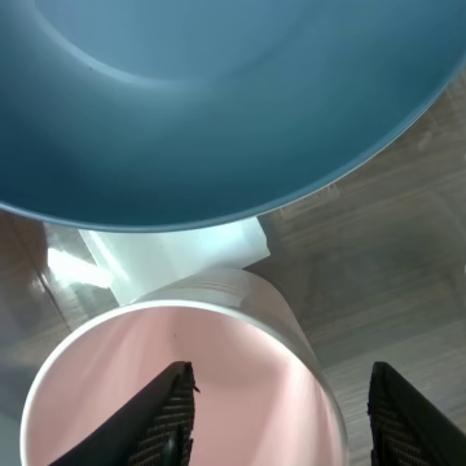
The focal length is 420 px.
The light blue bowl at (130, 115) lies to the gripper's left.
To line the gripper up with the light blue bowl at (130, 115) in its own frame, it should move 5.4 cm left and 4.4 cm up.
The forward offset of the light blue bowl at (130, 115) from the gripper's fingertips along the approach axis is 8.1 cm.
